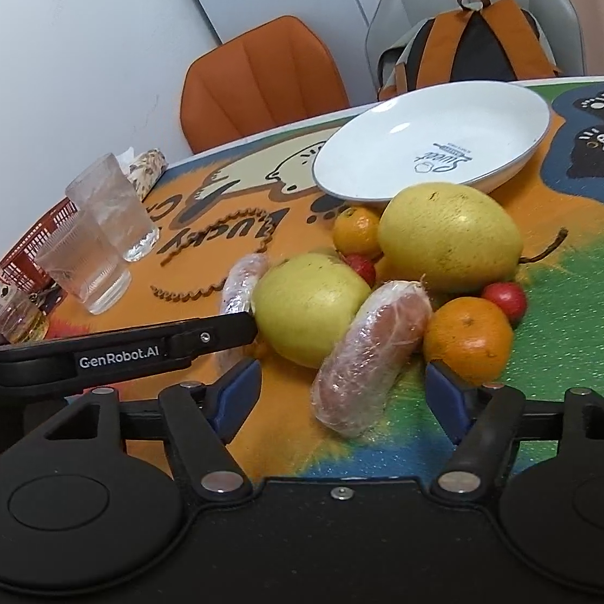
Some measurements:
> If you removed whichever of the yellow fruit seen at (445, 235) or the bottle seen at (6, 305) is further right in the image, which would remain?
the bottle
> Suppose the bottle seen at (6, 305) moved straight down the image without any sideways drift. Would it end up in the right half of the frame?
no
> Sweeping your eyes across from the right edge, would the red basket seen at (19, 264) be seen after or before the midpoint?
after
> After exchanging the positions of the yellow fruit seen at (445, 235) and the bottle seen at (6, 305), would the camera see the bottle seen at (6, 305) as the more distant of the two?
no
